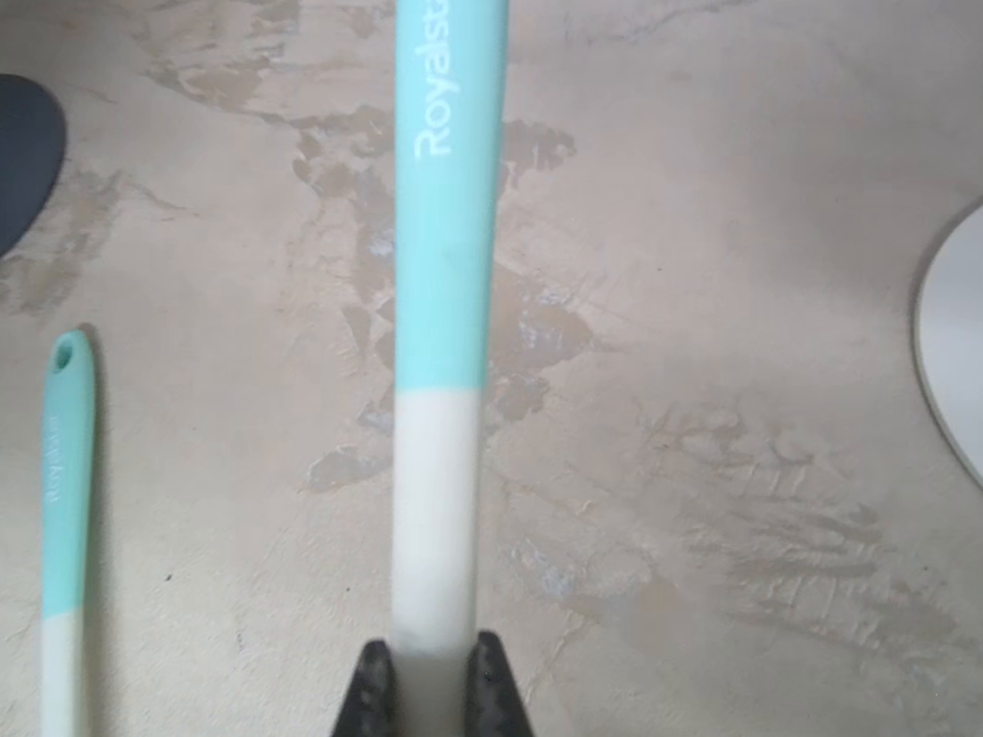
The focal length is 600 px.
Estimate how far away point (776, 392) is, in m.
0.208
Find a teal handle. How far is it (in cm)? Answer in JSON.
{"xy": [450, 20], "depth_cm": 10.4}
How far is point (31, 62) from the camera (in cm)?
35.2
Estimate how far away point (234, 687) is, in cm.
20.1
